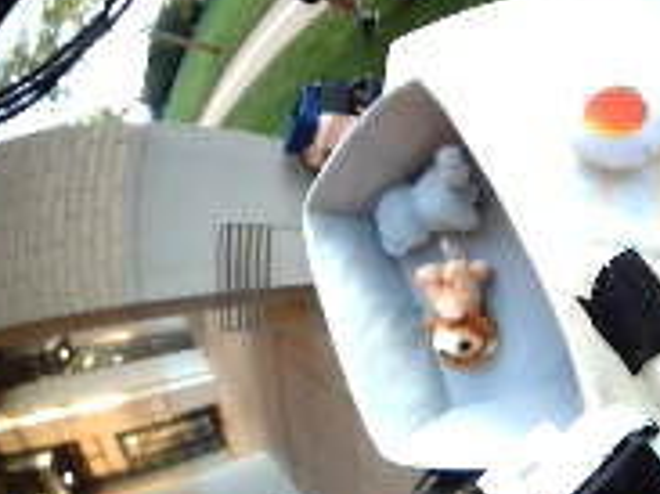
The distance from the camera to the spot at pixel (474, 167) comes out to thirty-three centimetres.
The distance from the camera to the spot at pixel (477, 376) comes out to thirty centimetres.
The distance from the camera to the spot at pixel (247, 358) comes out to three hundred eighty-six centimetres.
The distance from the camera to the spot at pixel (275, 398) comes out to three hundred eight centimetres.
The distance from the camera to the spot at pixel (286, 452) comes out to two hundred ninety-nine centimetres.
